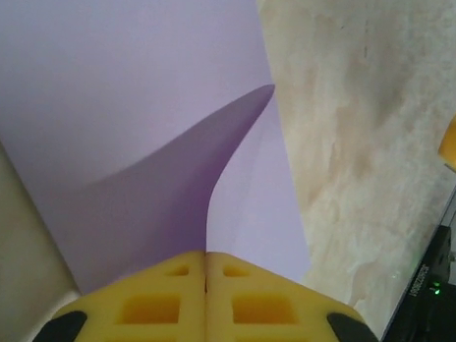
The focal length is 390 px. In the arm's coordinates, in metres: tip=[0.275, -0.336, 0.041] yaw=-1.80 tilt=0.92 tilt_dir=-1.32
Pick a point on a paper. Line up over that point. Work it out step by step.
Paper: pixel (94, 14)
Spot straight below the gripper: (141, 247)
Offset right in the picture ~ -0.015 m
Offset up in the picture ~ 0.061 m
Picture right, in the arm's axes = (cos(yaw), sin(yaw)) = (cos(-1.80), sin(-1.80)) = (-0.227, -0.974)
Picture up, in the arm's axes = (-sin(yaw), cos(yaw)) = (0.974, -0.227)
Move = offset right * picture right + offset up * picture up = -0.015 * (-0.227, -0.974) + 0.061 * (0.974, -0.227) = (0.063, 0.001) m
Goal = tip + move = (0.275, -0.336) + (0.063, 0.001) = (0.338, -0.335) m
Distance to move = sqrt(0.063**2 + 0.001**2) = 0.063 m
Lined up before the move (within 0.02 m)? 0.063 >= 0.02, so no
